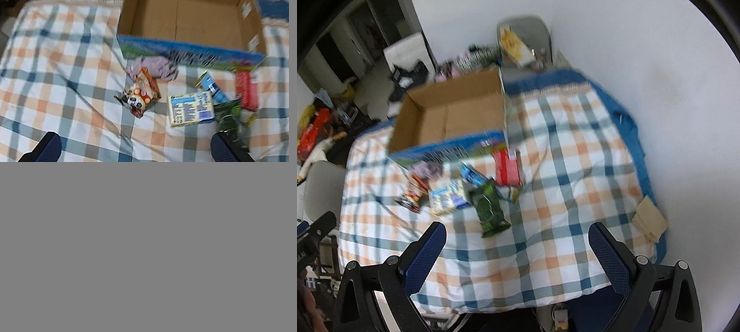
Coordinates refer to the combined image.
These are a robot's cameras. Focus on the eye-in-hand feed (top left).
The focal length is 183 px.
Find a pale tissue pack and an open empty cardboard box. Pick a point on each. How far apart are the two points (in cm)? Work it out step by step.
Pale tissue pack: pixel (190, 109), depth ≈ 34.8 cm
Open empty cardboard box: pixel (189, 17), depth ≈ 48.4 cm
Offset in the image plane ≈ 24.0 cm
Depth offset = 48.4 - 34.8 = 13.6 cm
Distance = √(offset in the image plane² + depth offset²) = √(24.0² + 13.6²) = 27.6 cm
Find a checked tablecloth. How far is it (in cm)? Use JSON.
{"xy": [80, 104], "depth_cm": 39.9}
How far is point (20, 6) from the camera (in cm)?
152.1
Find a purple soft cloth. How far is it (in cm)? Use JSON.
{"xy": [156, 68], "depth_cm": 39.0}
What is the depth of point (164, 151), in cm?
36.1
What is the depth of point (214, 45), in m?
0.446
